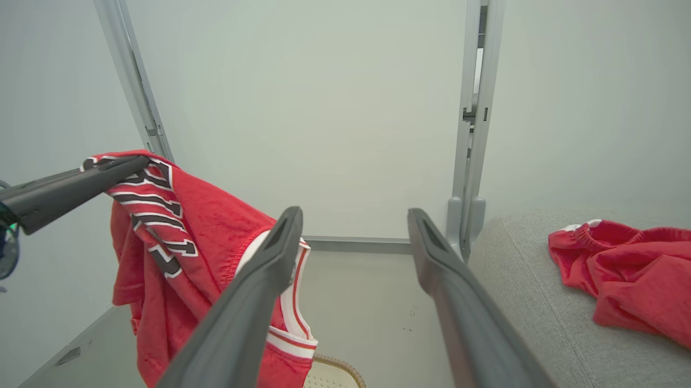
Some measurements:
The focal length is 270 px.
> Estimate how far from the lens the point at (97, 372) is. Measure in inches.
24.1 in, roughly.
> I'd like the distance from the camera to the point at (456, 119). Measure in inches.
It's about 28.0 in away.
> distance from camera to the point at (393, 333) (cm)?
64.8 cm from the camera.
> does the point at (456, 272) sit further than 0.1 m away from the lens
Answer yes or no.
No.
